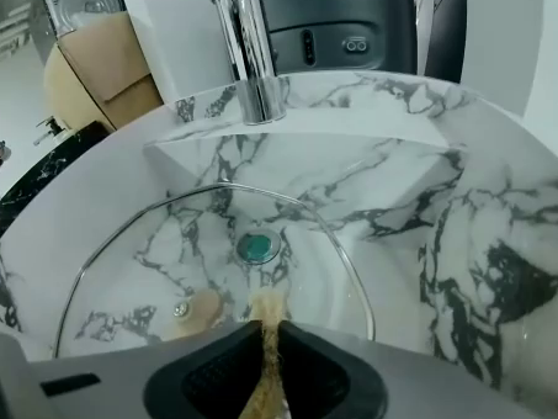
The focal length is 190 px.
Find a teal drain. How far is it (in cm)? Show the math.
Pixel: (258, 247)
Edge pixels: (237, 247), (279, 247)
Size in the image = 279 - 237 = 42 px
Real size ≈ 5.5 cm
Depth = focal length × real size / size in the image = 190 × 5.5 / 42 = 24.9 cm
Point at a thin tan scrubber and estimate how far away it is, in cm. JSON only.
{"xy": [269, 386], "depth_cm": 9.5}
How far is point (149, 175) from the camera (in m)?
0.271
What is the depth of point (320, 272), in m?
0.197
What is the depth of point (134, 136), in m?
0.230
